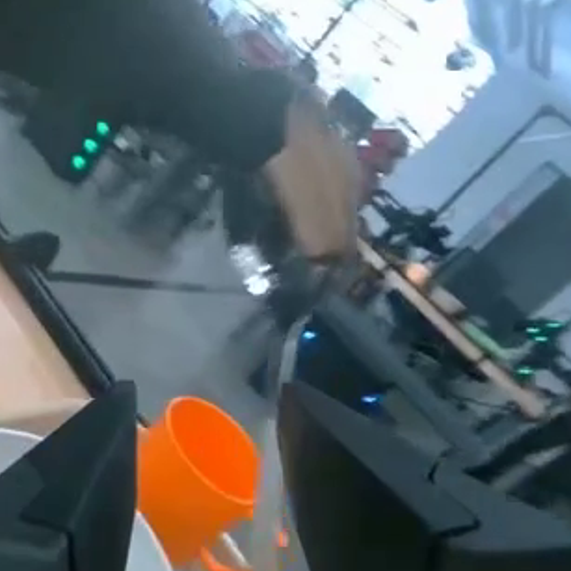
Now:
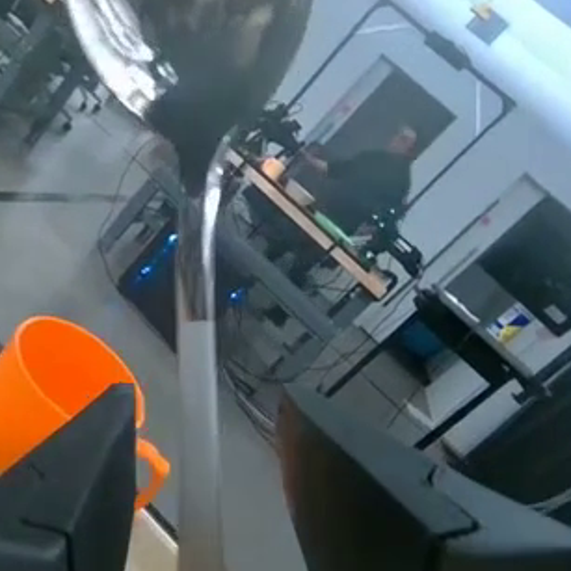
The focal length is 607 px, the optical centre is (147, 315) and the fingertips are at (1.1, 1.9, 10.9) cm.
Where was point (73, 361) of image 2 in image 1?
[217, 441]
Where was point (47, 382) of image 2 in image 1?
[196, 457]
